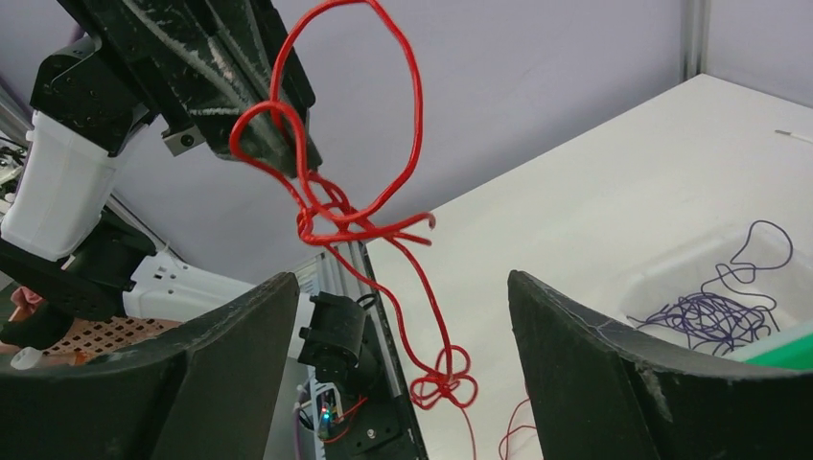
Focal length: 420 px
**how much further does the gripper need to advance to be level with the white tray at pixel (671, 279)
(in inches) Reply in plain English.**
Measured along the approach axis, the fingertips are short of the white tray at pixel (671, 279) by 6.2 inches.

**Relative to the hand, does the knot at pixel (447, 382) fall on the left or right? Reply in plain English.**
With the gripper as reference, the knot at pixel (447, 382) sits to the right.

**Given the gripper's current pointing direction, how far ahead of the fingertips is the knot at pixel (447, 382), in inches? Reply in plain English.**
Looking down the gripper's axis, the fingertips are behind the knot at pixel (447, 382) by 3.9 inches.

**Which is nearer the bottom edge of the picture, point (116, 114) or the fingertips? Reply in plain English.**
The fingertips are nearer the bottom of the picture than point (116, 114).

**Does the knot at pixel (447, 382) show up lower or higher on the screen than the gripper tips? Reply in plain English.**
The knot at pixel (447, 382) is lower in the 2D image.

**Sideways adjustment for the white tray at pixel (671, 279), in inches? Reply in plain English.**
To be in line with the white tray at pixel (671, 279), the fingertips should slide 11.3 inches to the right.

